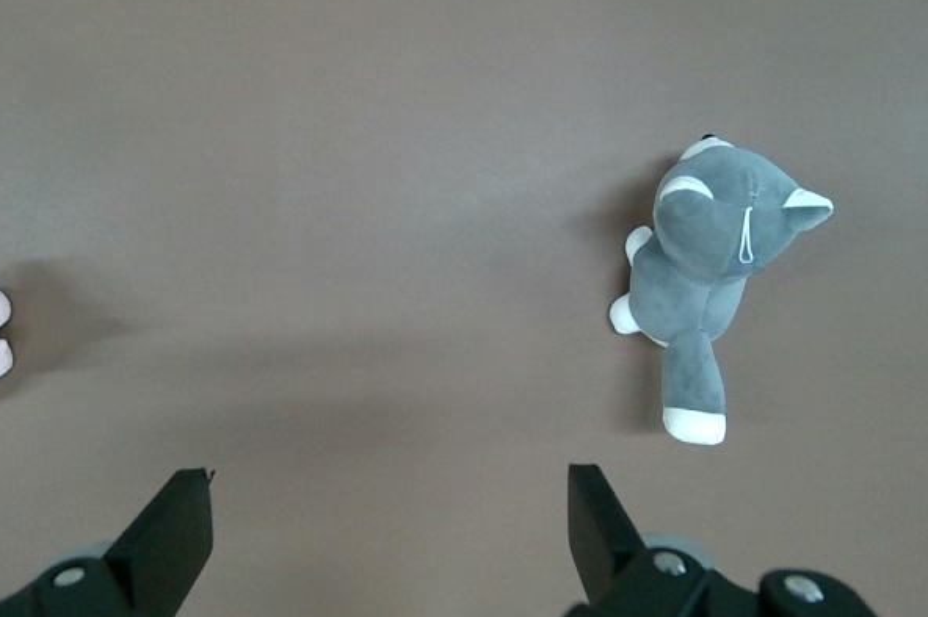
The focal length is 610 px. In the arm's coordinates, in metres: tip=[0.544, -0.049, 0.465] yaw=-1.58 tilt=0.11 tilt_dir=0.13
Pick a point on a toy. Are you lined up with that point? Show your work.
Toy: pixel (728, 210)
Where the gripper would land: (423, 311)
Error right in the image ≈ 0.250 m
Error up in the image ≈ 0.091 m
Image right, in the arm's axes = (cos(yaw), sin(yaw)) = (cos(-1.58), sin(-1.58)) = (-0.009, -1.000)
Image up, in the arm's axes = (-sin(yaw), cos(yaw)) = (1.000, -0.009)
Move = error right × image right + error up × image up = 0.250 × (-0.009, -1.000) + 0.091 × (1.000, -0.009) = (0.089, -0.251) m
New position = tip + move = (0.544, -0.049) + (0.089, -0.251) = (0.633, -0.300) m
Distance to move = √(0.089² + (-0.251)²) = 0.266 m
Lined up (within 0.02 m)? 0.266 ≥ 0.02, so no
